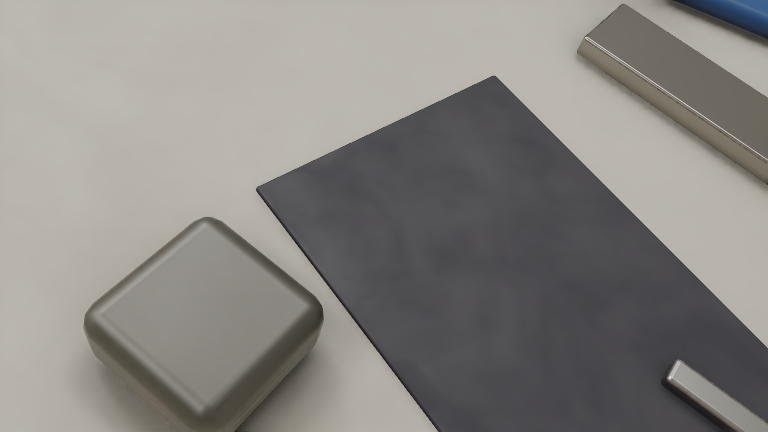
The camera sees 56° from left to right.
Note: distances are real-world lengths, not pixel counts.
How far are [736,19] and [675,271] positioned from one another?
0.616 ft

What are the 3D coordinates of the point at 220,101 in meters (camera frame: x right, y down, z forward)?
(-0.073, -0.051, 0.322)

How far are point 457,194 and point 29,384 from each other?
0.591 ft

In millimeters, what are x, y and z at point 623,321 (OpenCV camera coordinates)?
(98, 43, 294)

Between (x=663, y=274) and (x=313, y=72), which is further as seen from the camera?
(x=313, y=72)

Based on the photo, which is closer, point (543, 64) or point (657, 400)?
point (657, 400)

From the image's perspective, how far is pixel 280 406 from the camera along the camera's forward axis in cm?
25.1

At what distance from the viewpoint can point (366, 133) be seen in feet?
1.073

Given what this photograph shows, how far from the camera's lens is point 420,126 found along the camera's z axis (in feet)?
1.092

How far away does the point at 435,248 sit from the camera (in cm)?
29.7

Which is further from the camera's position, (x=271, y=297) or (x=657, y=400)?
(x=657, y=400)

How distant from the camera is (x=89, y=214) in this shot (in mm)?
279

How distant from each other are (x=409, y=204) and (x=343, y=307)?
0.186 feet

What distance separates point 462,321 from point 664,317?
0.288 feet

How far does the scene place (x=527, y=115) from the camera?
1.147 ft

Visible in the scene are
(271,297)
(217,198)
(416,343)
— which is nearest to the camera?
(271,297)

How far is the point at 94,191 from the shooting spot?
11.21 inches

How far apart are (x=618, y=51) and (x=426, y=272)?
0.172 metres

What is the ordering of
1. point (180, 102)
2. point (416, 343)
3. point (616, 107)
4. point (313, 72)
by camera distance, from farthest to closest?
1. point (616, 107)
2. point (313, 72)
3. point (180, 102)
4. point (416, 343)

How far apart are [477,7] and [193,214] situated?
0.199 metres

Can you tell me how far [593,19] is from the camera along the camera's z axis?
40.4 centimetres

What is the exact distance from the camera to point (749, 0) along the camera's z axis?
0.416 meters

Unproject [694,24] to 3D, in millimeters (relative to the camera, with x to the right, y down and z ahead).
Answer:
(180, -111, 419)
